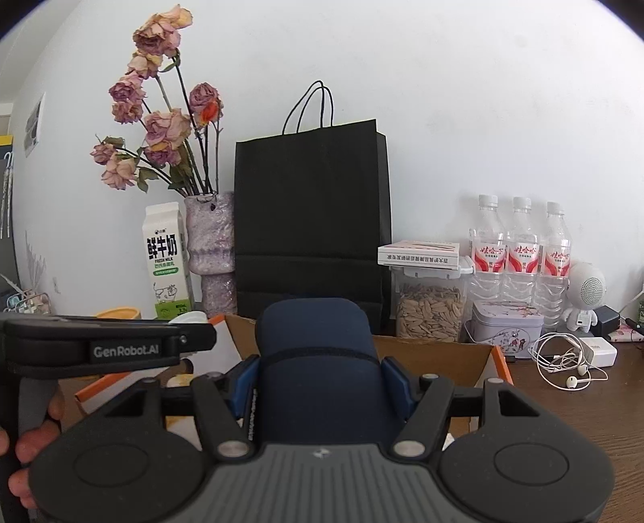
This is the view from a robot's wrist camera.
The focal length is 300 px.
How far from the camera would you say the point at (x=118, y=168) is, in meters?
Approximately 0.410 m.
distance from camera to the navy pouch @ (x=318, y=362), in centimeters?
The depth is 11.5 cm.
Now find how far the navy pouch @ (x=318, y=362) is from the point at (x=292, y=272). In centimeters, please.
They're about 36.2 cm apart.
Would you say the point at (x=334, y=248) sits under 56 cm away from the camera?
Yes.
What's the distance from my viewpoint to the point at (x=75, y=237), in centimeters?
Close to 89.6 cm.
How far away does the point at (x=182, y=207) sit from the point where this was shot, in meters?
I'd say 0.642 m.
